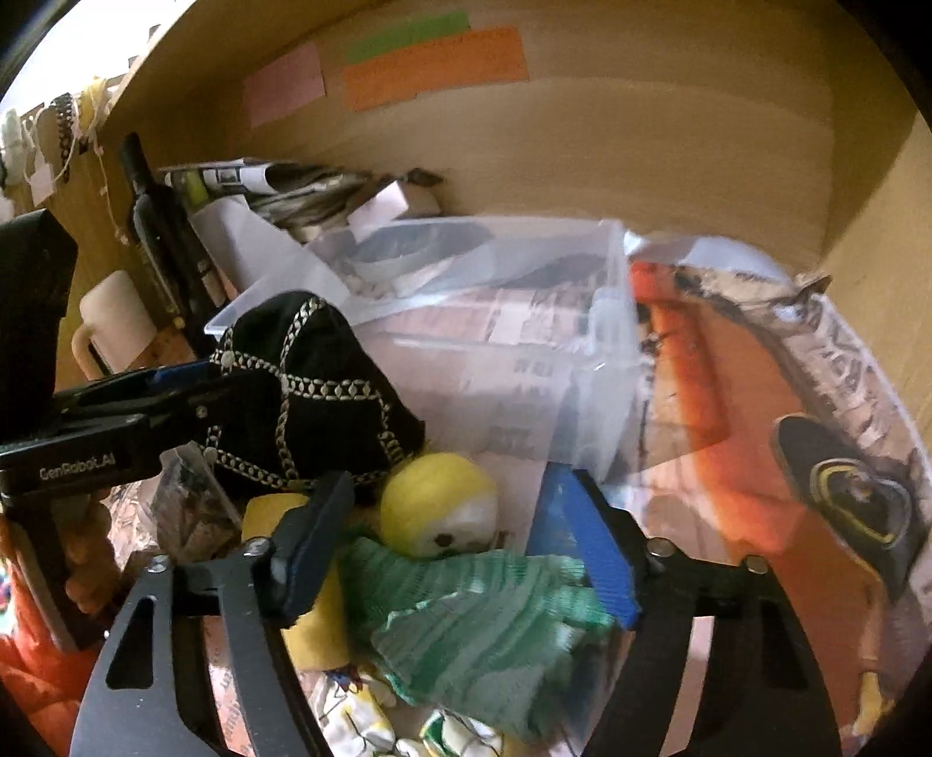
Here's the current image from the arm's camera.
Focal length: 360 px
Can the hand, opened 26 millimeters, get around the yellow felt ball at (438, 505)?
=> no
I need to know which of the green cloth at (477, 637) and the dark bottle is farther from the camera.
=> dark bottle
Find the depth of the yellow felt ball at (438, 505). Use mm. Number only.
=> 121
